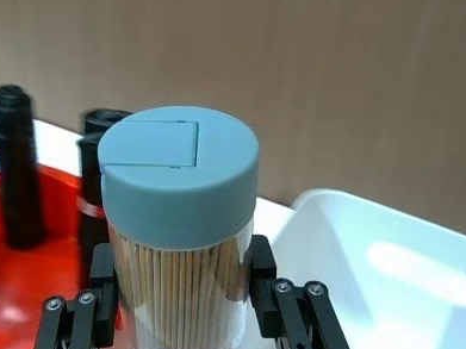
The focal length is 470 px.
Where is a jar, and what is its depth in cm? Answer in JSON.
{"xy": [179, 163], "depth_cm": 12.2}
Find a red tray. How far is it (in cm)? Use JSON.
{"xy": [14, 279], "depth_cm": 41.8}
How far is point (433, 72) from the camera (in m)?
0.407
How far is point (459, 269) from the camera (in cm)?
33.9
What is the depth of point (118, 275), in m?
0.142
